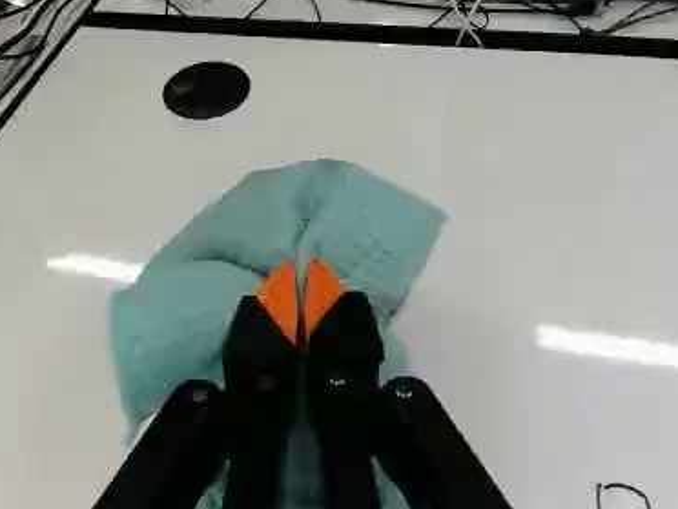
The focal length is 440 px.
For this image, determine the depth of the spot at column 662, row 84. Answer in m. That's 0.427 m.
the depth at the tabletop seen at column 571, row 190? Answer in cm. The camera is 35.5 cm from the tabletop seen at column 571, row 190.
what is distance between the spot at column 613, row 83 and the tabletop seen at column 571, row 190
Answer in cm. Roughly 15.5 cm in a straight line.
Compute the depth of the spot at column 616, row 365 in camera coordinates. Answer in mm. Somewhere near 286 mm.
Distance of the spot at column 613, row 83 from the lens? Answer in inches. It's about 16.7 in away.
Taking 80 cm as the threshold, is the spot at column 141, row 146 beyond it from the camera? Nope.
